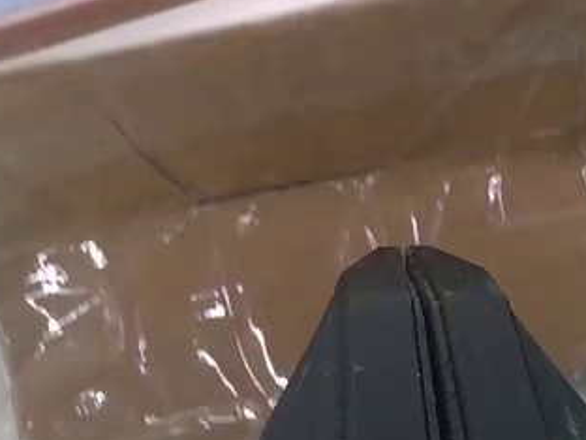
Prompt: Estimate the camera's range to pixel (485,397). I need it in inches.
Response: approximately 2.6 in

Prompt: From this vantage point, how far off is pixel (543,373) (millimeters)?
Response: approximately 68 mm

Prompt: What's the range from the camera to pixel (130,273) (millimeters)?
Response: approximately 157 mm

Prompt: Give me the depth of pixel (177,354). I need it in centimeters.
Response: approximately 15.6 cm

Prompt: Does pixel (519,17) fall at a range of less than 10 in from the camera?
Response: yep

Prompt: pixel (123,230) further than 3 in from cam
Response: yep

